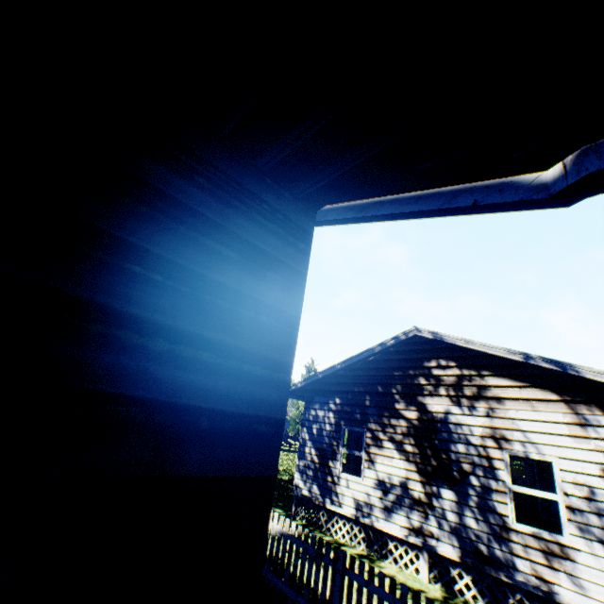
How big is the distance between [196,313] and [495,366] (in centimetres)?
904

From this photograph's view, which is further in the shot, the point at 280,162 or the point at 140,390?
the point at 280,162

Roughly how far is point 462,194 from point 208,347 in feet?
4.86

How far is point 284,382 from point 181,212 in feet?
2.79

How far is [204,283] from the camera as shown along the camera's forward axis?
47.4 inches

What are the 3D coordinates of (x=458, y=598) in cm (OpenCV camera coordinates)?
(360, 683, 695)

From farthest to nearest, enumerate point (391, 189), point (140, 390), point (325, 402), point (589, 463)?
1. point (325, 402)
2. point (589, 463)
3. point (391, 189)
4. point (140, 390)

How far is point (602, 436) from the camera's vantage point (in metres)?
6.25

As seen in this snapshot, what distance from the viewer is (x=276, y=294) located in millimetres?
1453

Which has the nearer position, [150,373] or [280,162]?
[150,373]

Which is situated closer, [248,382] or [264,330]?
[248,382]

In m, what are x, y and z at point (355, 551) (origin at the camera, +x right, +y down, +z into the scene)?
(1.56, 7.32, 8.86)

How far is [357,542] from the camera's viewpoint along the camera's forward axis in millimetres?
9633

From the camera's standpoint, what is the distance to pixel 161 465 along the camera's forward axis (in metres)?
0.99

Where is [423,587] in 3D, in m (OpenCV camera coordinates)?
(2.91, 6.84, 7.24)

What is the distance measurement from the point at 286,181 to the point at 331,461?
11.1 m

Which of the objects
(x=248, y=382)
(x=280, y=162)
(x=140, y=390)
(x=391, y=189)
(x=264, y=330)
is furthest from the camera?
(x=391, y=189)

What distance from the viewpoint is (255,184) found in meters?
1.48

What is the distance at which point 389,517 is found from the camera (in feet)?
28.4

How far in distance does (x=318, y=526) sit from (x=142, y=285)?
12.3 metres

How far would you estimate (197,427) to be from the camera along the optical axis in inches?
42.8

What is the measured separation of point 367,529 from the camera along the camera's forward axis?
9.04 meters

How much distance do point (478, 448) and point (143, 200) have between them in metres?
9.29
